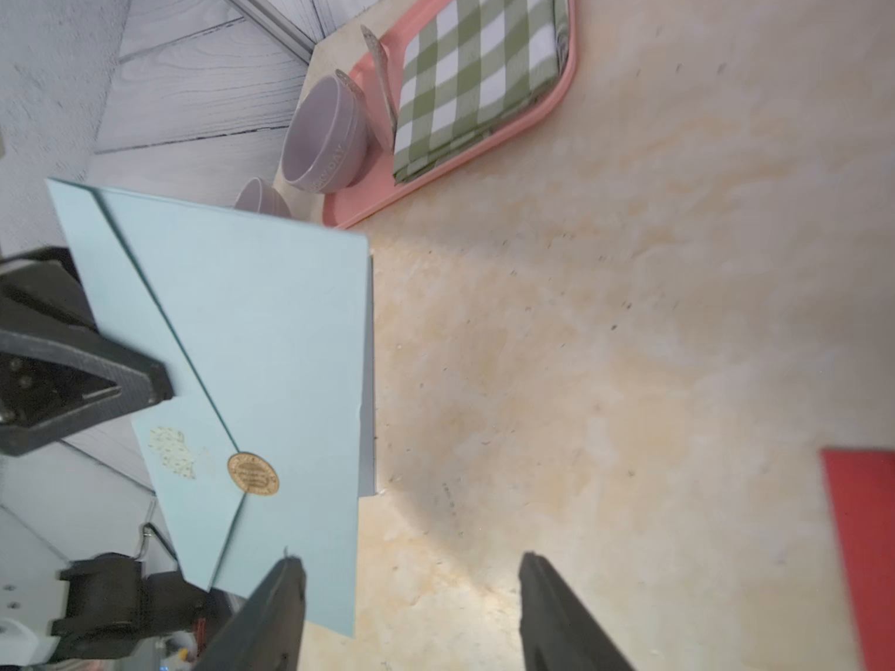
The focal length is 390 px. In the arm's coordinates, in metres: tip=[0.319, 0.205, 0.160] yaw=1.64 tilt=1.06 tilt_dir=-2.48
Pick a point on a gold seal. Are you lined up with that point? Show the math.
Gold seal: at (253, 474)
Spot straight below the gripper: (630, 529)
Error right in the picture ≈ -0.095 m
Error up in the picture ≈ 0.022 m
Picture right, in the arm's axes = (cos(yaw), sin(yaw)) = (cos(1.64), sin(1.64)) = (-0.069, 0.998)
Picture up, in the arm's axes = (-sin(yaw), cos(yaw)) = (-0.998, -0.069)
Move = error right × picture right + error up × picture up = -0.095 × (-0.069, 0.998) + 0.022 × (-0.998, -0.069) = (-0.015, -0.096) m
Target = tip + move = (0.319, 0.205) + (-0.015, -0.096) = (0.304, 0.109) m
Distance to move = √((-0.015)² + (-0.096)²) = 0.097 m
Lined up (within 0.02 m)? 0.097 ≥ 0.02, so no
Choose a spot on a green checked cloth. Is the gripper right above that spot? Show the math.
Green checked cloth: at (474, 65)
Spot straight below the gripper: (630, 529)
Error right in the picture ≈ -0.059 m
Error up in the picture ≈ 0.330 m
Picture right, in the arm's axes = (cos(yaw), sin(yaw)) = (cos(1.64), sin(1.64)) = (-0.069, 0.998)
Picture up, in the arm's axes = (-sin(yaw), cos(yaw)) = (-0.998, -0.069)
Move = error right × picture right + error up × picture up = -0.059 × (-0.069, 0.998) + 0.330 × (-0.998, -0.069) = (-0.325, -0.082) m
Target = tip + move = (0.319, 0.205) + (-0.325, -0.082) = (-0.006, 0.123) m
Distance to move = √((-0.325)² + (-0.082)²) = 0.335 m
Lined up (within 0.02 m)? 0.335 ≥ 0.02, so no
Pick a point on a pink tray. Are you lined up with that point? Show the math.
Pink tray: at (530, 119)
Spot straight below the gripper: (630, 529)
Error right in the picture ≈ -0.020 m
Error up in the picture ≈ 0.248 m
Picture right, in the arm's axes = (cos(yaw), sin(yaw)) = (cos(1.64), sin(1.64)) = (-0.069, 0.998)
Picture up, in the arm's axes = (-sin(yaw), cos(yaw)) = (-0.998, -0.069)
Move = error right × picture right + error up × picture up = -0.020 × (-0.069, 0.998) + 0.248 × (-0.998, -0.069) = (-0.246, -0.037) m
Target = tip + move = (0.319, 0.205) + (-0.246, -0.037) = (0.073, 0.168) m
Distance to move = √((-0.246)² + (-0.037)²) = 0.249 m
Lined up (within 0.02 m)? 0.249 ≥ 0.02, so no
